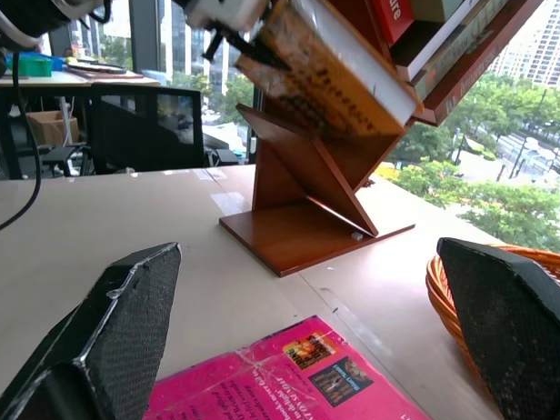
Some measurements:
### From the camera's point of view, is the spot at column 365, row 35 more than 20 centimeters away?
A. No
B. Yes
B. Yes

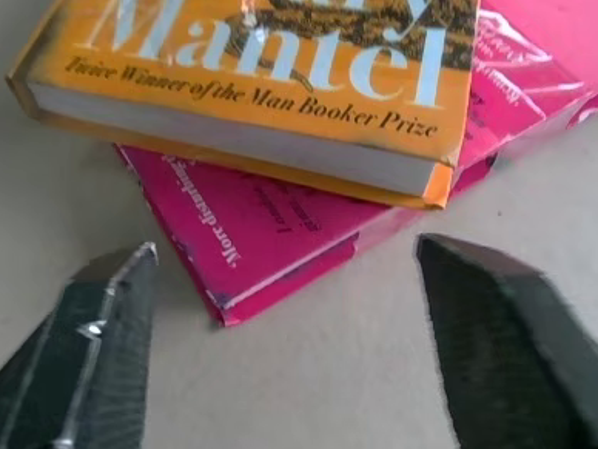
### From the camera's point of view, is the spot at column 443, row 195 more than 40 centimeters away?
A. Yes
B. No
B. No

